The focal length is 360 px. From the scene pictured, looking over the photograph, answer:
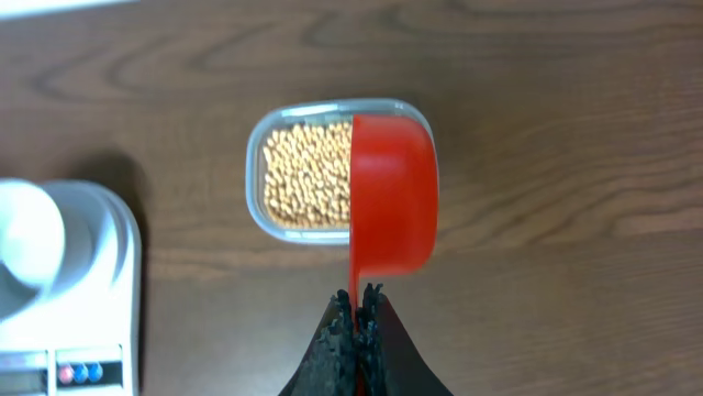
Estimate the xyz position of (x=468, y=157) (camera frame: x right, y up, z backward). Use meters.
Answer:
(0.124, 0.039, -0.367)

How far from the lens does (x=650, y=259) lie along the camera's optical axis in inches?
13.05

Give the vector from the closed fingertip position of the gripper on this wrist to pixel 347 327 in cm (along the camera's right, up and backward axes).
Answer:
(0.0, 0.5, 1.5)

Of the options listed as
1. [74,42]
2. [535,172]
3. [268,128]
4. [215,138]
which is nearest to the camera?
[268,128]

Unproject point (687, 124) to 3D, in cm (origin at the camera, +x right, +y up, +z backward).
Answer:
(34.5, 7.2, -36.0)

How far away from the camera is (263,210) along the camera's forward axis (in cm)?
29.9

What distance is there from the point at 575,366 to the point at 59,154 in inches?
22.64

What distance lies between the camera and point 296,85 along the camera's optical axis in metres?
0.398

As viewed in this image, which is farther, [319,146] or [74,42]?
[74,42]

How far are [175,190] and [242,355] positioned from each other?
184 mm

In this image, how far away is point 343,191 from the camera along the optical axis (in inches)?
12.43

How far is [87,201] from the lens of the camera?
34.1 centimetres

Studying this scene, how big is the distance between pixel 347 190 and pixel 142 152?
0.246m

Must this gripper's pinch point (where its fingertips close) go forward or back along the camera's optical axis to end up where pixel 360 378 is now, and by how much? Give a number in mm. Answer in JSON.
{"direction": "back", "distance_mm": 31}

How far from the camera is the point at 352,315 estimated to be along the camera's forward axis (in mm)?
85

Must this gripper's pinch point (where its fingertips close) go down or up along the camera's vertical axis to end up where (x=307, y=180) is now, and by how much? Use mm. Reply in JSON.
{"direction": "up", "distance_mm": 48}

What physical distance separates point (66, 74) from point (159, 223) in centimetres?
23.1

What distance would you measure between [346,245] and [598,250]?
0.788 ft

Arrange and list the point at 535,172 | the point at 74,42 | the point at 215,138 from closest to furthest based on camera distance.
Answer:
the point at 535,172, the point at 215,138, the point at 74,42

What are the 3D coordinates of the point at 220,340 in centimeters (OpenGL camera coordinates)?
(-12.4, -14.0, -34.5)

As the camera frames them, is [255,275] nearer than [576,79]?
Yes

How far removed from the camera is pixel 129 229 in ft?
1.158

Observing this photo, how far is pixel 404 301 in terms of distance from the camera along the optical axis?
1.114 feet

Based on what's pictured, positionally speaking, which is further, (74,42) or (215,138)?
(74,42)

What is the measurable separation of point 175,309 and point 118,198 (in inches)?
5.08

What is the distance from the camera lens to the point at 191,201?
377 millimetres

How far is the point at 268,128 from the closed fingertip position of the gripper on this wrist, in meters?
0.245
